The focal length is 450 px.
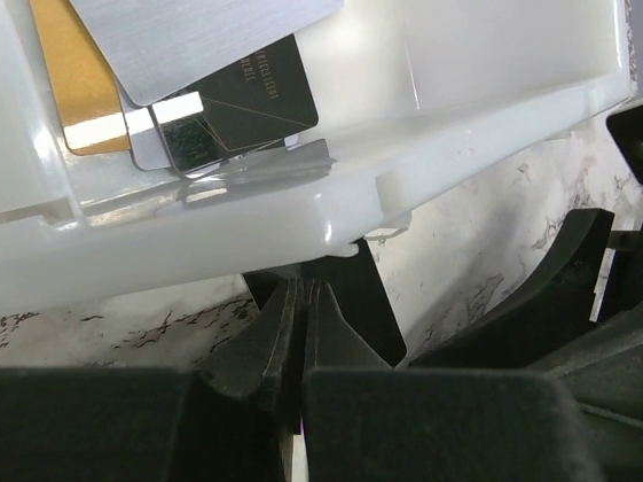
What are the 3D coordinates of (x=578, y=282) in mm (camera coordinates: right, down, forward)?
(113, 18, 196)

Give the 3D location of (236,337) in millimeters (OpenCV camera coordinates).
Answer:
(-18, 20, 95)

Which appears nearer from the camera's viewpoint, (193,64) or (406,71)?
(193,64)

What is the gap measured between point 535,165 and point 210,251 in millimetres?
266

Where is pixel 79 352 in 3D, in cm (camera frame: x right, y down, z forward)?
(-6.1, 2.8, 11.4)

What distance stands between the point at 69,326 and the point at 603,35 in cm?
17.4

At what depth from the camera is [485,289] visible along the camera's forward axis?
24.1 cm

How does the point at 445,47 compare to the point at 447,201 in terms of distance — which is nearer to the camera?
the point at 445,47

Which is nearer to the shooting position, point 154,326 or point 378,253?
point 154,326

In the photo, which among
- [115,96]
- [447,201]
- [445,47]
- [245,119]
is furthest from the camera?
[447,201]

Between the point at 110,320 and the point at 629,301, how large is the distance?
0.196 metres

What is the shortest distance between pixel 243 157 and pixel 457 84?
97 mm

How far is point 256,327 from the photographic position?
10.0 cm

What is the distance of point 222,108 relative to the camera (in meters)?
0.131

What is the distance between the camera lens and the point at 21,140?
68 mm

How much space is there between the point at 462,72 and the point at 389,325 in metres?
0.107

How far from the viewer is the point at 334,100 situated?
0.164 m

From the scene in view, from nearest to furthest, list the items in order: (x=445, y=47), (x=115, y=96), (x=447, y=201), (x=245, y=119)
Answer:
(x=115, y=96) → (x=245, y=119) → (x=445, y=47) → (x=447, y=201)

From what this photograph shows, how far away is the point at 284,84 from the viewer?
14.4cm

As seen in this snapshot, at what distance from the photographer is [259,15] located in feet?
0.449

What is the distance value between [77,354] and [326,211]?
0.285 ft

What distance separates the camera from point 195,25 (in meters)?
0.125

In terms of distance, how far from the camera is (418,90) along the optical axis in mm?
192
